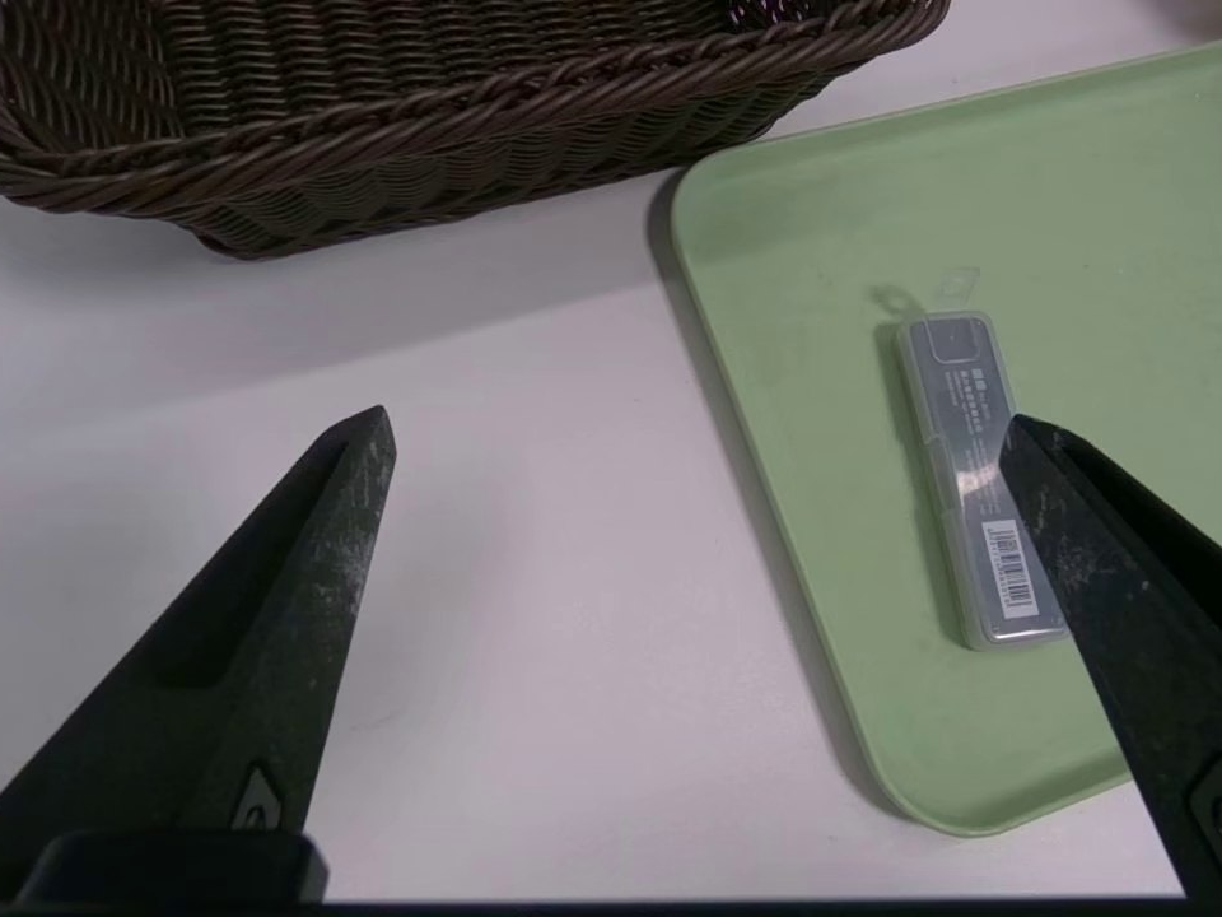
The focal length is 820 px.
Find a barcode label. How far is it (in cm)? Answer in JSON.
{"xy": [1016, 590], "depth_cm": 28.3}
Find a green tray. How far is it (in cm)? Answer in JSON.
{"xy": [1179, 195], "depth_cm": 35.7}
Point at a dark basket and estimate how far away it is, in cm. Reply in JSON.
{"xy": [297, 125], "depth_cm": 22.1}
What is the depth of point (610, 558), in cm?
29.2
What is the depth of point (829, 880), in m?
0.266
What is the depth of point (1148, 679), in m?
0.087
